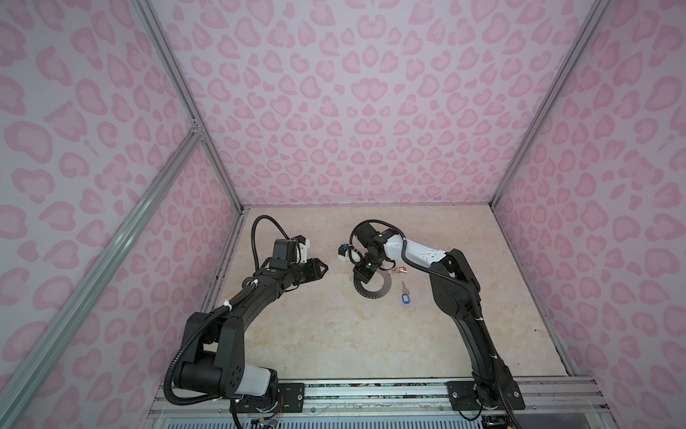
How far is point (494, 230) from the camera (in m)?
1.142
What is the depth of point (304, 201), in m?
1.247
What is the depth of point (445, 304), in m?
0.608
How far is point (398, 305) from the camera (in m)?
0.926
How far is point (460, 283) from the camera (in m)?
0.536
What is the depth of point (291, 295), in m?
0.942
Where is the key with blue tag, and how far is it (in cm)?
(406, 299), 92.6 cm
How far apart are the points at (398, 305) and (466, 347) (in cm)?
29.5
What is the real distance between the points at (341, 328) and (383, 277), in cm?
23.9
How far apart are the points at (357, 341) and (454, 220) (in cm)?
67.5
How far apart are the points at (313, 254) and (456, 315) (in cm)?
60.1
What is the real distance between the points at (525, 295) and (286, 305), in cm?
84.8
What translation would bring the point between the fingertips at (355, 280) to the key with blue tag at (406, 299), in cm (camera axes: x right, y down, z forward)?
17.5, 5.7, -5.1
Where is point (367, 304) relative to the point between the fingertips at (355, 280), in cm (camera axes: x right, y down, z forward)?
4.1, 7.3, -4.6
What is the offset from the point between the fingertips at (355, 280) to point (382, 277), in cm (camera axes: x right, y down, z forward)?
10.0, -0.8, 2.0
